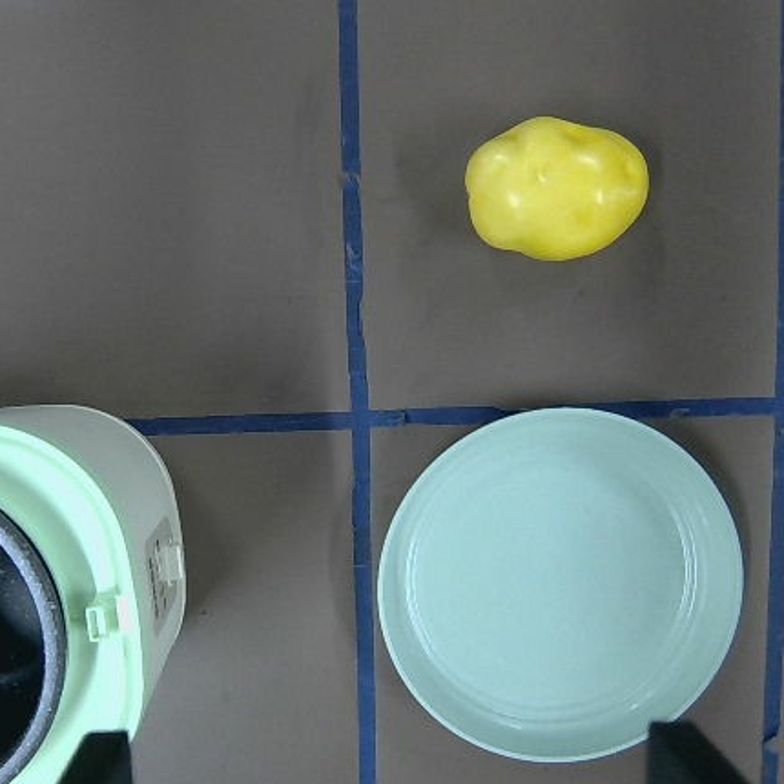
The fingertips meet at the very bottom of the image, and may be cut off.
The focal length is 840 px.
the green plate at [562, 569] z distance from camera ... 48.3 cm
sideways alignment to the green plate ... right 12.5 cm
